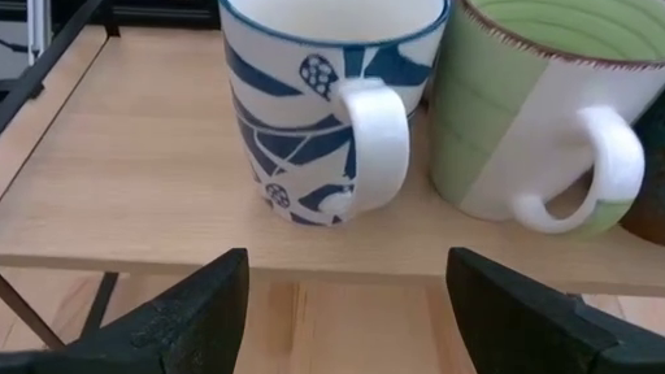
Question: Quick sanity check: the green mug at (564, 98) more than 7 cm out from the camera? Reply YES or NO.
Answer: YES

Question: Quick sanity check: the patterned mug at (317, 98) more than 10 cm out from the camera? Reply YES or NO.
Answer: YES

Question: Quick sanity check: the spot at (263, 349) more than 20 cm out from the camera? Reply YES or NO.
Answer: YES

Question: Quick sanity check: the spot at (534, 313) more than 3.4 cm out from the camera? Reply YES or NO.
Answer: YES

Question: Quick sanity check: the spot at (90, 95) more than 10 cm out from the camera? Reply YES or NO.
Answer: YES

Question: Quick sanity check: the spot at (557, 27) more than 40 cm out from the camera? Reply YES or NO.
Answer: NO

